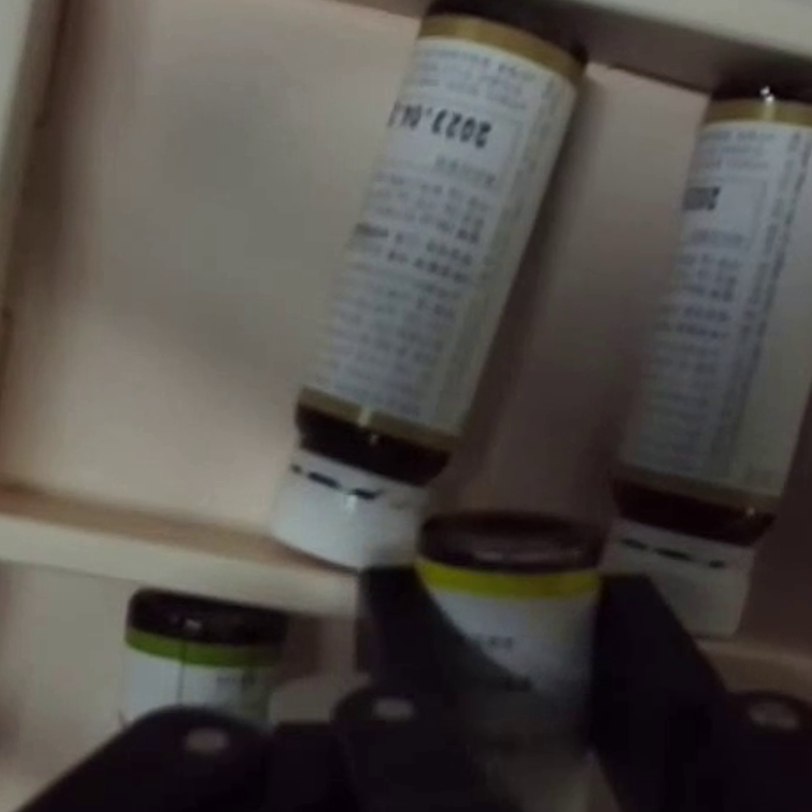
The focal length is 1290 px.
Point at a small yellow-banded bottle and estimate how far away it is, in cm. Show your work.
Position in the image: (479, 115)
Edge pixels: (329, 558), (519, 2)
Size in pixels = sqrt((519 - 329)^2 + (558 - 2)^2) = 588 px
Actual size ≈ 7.9 cm
Distance from the camera = focal length * actual size / size in pixels = 1290 * 7.9 / 588 = 17.3 cm
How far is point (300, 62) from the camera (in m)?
0.185
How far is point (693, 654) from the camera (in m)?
0.143
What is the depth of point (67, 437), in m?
0.191
